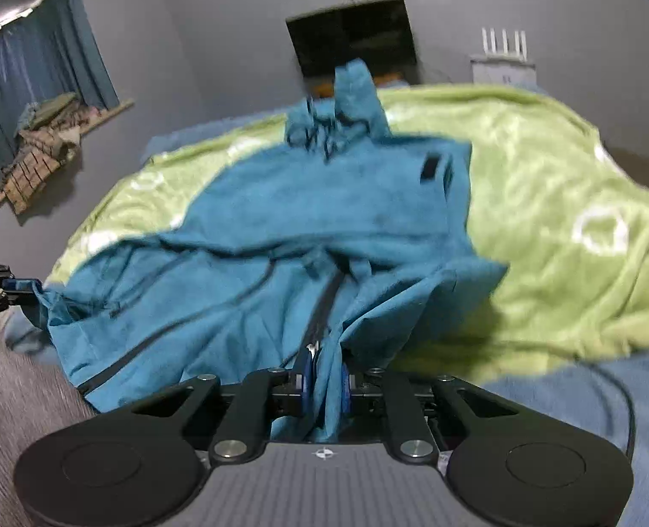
Q: Estimate the distance from the camera to the teal hooded jacket at (321,205). [centimeters]
A: 57.4 centimeters
Q: Of the green blanket at (556,196) and the spot at (291,18), which has the smaller depth?
A: The green blanket at (556,196)
Q: Depth of the spot at (211,65) from the viewer? [centimeters]
A: 215.1 centimeters
Q: Find the distance between the spot at (535,350) and the camera. [centimeters]
A: 27.2 centimeters
